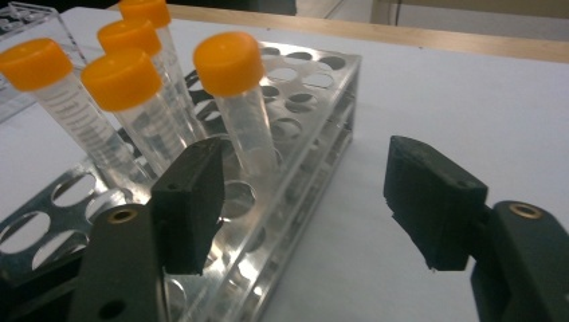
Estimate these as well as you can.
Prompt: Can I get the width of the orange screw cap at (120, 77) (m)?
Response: Probably around 0.020 metres.

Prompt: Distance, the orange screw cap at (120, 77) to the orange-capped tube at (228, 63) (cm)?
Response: It's about 3.2 centimetres.

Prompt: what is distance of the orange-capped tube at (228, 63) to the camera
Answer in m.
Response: 0.088 metres from the camera.

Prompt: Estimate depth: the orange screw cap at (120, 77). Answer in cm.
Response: Maybe 8.5 centimetres.

